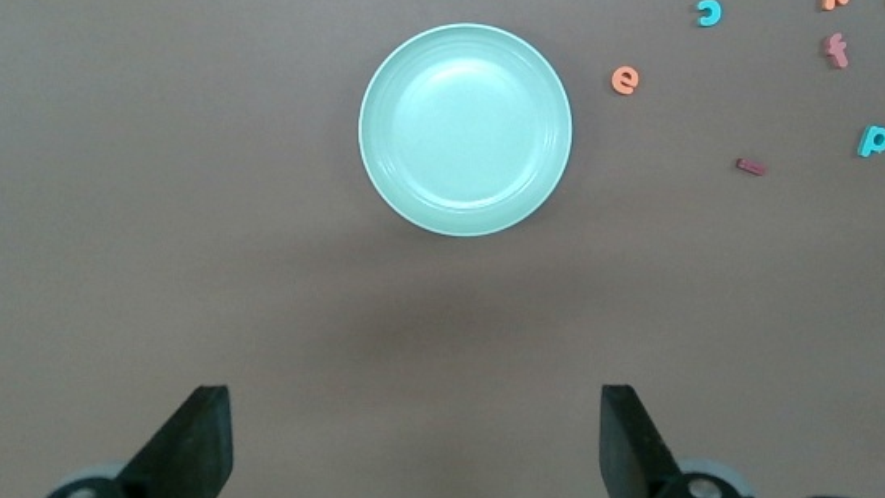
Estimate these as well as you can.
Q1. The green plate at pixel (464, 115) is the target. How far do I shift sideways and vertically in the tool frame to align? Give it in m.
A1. right by 0.016 and up by 0.068

